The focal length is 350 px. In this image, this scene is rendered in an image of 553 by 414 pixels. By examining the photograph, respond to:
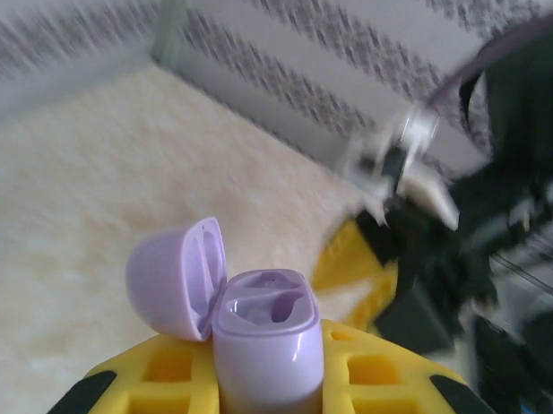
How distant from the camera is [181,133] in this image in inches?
22.82

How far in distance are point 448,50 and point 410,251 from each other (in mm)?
502

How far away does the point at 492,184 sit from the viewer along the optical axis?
0.223 meters

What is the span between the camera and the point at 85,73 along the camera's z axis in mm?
580

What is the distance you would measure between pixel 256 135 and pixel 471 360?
505 mm

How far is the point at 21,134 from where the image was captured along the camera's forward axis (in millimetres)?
444

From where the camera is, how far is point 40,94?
514 millimetres

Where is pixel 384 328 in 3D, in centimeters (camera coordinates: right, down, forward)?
(5.9, 6.7, 19.4)

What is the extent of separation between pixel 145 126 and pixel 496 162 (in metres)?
0.487

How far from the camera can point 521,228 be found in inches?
8.45

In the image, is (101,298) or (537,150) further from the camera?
(101,298)

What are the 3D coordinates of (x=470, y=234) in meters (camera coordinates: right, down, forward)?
(0.117, 0.016, 0.213)

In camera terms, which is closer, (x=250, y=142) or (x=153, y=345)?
(x=153, y=345)

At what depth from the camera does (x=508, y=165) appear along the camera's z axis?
219 mm

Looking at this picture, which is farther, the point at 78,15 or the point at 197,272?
the point at 78,15

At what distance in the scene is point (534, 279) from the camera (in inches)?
28.89

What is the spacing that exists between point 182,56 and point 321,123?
1.070 feet

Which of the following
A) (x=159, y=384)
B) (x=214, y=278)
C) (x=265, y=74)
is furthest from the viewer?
(x=265, y=74)

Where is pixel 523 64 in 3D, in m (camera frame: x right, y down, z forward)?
(0.122, -0.070, 0.174)

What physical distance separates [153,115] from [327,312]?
0.415 m

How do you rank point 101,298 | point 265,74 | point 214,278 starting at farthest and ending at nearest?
1. point 265,74
2. point 101,298
3. point 214,278

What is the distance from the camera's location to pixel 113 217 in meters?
0.420

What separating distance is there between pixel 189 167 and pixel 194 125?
11.2 cm
